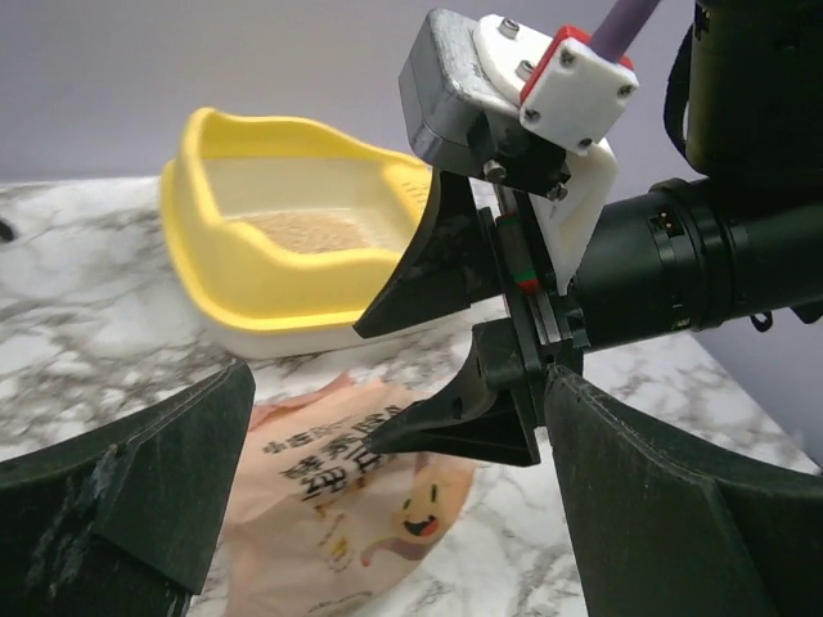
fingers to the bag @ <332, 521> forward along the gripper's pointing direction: 1.6cm
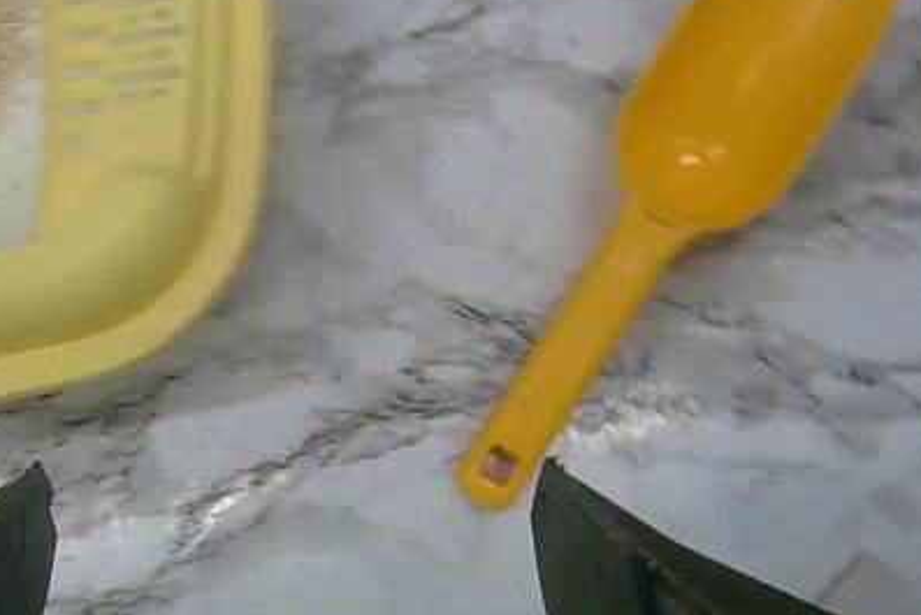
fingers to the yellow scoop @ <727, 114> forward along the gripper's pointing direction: 16.7cm
